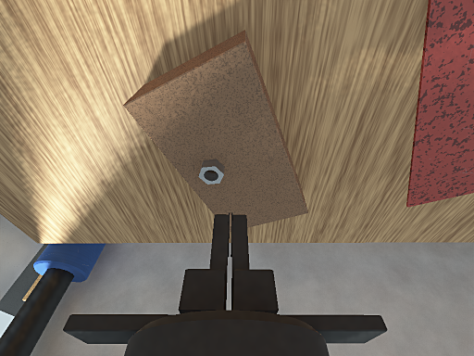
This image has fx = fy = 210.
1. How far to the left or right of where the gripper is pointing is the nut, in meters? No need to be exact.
left: 0.02
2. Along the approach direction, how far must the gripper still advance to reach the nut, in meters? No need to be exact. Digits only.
0.05
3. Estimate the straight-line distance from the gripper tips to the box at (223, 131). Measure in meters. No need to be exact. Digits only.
0.07
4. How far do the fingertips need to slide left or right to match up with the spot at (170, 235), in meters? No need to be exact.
left: 0.10
